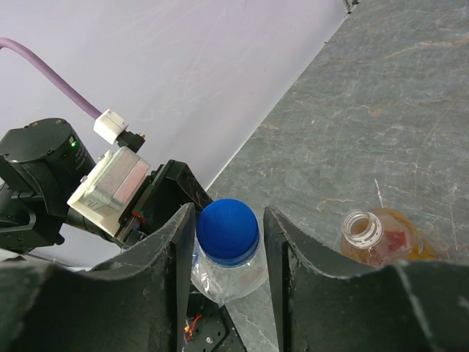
The amber bottle doesn't move. Which way, right or left, does the blue cap @ (x=227, y=224) need to travel in the image to reach it?
[a] right
[b] left
a
With respect to the amber bottle, where is the blue cap @ (x=227, y=224) in depth from the camera: farther or closer?
[a] closer
[b] farther
a
In the robot's view, is the blue cap @ (x=227, y=224) narrower than 1 cm?
[a] No
[b] Yes
a
